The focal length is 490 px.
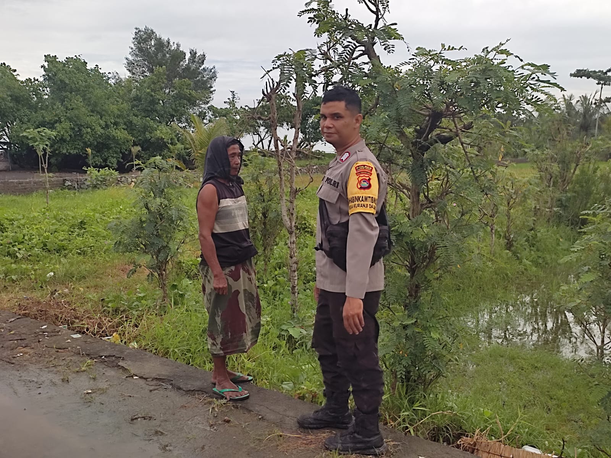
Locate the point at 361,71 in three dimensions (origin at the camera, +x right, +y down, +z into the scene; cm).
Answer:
(34, -97, 302)

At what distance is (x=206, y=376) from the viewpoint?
335 cm

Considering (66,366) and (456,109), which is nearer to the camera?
(456,109)

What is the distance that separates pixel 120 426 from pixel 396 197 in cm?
219

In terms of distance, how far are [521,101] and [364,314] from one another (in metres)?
1.37

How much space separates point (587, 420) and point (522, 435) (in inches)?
47.5

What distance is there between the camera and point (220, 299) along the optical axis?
3020mm

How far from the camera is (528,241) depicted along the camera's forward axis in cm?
900

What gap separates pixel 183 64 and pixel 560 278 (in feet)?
91.7

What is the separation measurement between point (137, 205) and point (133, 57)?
29.9m

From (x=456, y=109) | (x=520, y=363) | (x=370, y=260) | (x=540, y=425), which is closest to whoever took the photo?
(x=370, y=260)

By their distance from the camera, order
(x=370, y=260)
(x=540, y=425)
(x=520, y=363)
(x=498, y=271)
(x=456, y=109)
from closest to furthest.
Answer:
(x=370, y=260) → (x=456, y=109) → (x=540, y=425) → (x=520, y=363) → (x=498, y=271)

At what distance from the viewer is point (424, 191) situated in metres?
3.10

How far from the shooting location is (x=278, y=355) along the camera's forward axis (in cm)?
405

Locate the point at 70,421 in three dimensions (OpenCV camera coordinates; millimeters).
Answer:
(-1334, 1097, 2803)

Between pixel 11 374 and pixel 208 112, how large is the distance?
76.9 feet

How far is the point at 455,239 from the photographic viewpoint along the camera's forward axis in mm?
2838

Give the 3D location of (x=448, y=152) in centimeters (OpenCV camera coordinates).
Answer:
(87, -47, 302)

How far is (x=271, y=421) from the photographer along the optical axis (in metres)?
2.76

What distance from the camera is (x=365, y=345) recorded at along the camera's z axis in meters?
2.38

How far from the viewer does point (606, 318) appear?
3.26 meters

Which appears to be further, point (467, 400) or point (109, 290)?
point (109, 290)

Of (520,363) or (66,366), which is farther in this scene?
(520,363)
